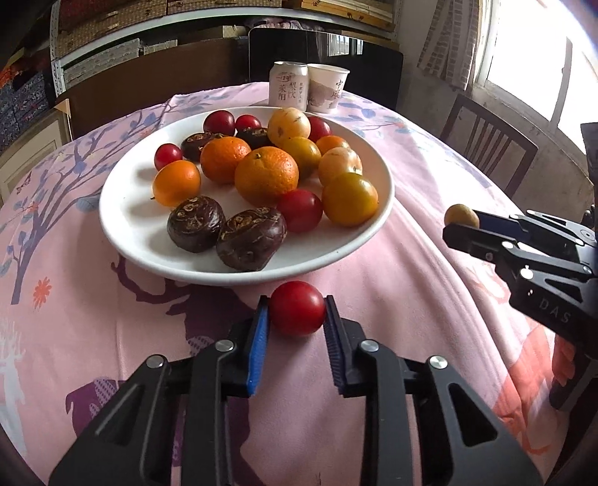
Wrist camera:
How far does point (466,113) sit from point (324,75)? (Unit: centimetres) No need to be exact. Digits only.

66

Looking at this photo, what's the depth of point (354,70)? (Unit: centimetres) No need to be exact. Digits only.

95

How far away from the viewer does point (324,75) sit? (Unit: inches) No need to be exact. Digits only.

11

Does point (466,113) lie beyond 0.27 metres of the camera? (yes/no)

Yes.

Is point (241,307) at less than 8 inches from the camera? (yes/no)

Yes.

